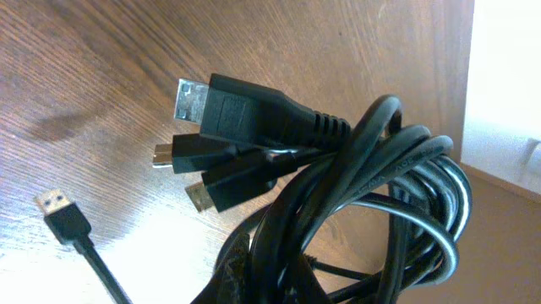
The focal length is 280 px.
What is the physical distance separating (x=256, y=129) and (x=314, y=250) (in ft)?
1.336

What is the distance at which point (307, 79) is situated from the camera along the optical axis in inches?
10.74

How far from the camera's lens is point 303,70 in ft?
0.870

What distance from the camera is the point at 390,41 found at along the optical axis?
0.332 meters

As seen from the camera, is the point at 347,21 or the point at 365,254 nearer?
the point at 347,21

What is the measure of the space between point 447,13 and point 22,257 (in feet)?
1.769

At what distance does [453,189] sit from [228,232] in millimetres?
238

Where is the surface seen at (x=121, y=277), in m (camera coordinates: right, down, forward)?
(-0.131, 0.109, 0.237)

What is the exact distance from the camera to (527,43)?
0.428 metres

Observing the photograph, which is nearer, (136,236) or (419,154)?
(419,154)

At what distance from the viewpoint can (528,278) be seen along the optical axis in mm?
636

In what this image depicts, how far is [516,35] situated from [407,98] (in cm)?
20.1

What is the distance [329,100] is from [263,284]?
0.867ft

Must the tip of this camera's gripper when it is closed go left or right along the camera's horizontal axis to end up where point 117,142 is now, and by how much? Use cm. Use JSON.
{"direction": "left", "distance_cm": 10.4}

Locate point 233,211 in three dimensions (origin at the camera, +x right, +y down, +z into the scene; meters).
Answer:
(-0.040, 0.062, 0.291)

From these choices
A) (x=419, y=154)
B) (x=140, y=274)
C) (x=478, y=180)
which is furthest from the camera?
(x=478, y=180)

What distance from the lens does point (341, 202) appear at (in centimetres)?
8.1

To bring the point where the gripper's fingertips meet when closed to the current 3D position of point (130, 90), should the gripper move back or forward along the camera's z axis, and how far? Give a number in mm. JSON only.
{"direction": "forward", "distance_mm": 82}

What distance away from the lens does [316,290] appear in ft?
0.198

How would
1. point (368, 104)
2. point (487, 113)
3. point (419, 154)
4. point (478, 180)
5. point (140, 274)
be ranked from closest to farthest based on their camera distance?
1. point (419, 154)
2. point (140, 274)
3. point (368, 104)
4. point (487, 113)
5. point (478, 180)

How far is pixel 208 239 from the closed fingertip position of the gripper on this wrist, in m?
0.208

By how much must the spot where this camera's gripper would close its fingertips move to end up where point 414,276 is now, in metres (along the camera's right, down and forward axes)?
(0.064, 0.020, 0.023)

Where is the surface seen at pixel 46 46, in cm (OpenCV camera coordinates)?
(-11.8, -5.6, 14.3)

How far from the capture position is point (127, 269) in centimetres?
23.8

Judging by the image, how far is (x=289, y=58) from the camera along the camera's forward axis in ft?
0.811

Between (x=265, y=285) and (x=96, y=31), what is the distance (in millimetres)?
164

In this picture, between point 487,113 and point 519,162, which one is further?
point 519,162
